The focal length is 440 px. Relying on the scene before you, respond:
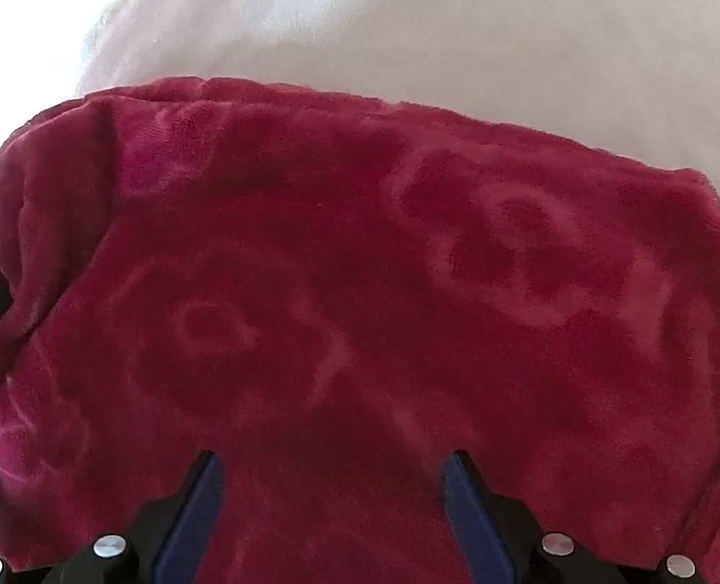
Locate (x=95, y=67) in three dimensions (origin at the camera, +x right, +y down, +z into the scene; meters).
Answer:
(-0.199, -0.185, 0.270)

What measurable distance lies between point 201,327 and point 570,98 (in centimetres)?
20.4

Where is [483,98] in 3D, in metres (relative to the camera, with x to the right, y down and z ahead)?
(0.062, -0.098, 0.203)

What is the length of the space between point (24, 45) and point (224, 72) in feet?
1.032

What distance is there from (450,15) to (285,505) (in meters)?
0.250

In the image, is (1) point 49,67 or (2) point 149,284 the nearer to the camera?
(2) point 149,284

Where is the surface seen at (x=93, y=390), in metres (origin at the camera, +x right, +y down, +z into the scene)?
(-0.113, 0.039, 0.161)

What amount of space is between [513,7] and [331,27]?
0.334 feet

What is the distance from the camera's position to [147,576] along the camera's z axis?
0.061m

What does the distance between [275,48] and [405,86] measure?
8.2 cm

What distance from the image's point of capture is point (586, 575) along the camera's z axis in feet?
0.203

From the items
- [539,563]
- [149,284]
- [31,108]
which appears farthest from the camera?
[31,108]

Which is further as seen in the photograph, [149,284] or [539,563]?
[149,284]

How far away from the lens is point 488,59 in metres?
0.203

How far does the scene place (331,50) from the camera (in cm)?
22.0

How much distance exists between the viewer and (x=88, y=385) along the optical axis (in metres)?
0.161

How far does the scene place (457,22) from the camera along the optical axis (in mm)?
206

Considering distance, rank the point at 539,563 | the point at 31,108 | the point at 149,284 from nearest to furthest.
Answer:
the point at 539,563
the point at 149,284
the point at 31,108

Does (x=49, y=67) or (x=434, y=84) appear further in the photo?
(x=49, y=67)

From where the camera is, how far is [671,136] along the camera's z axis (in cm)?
17.3

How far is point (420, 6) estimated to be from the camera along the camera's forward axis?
8.29 inches

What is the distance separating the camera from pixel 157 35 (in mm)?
260

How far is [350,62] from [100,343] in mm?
186
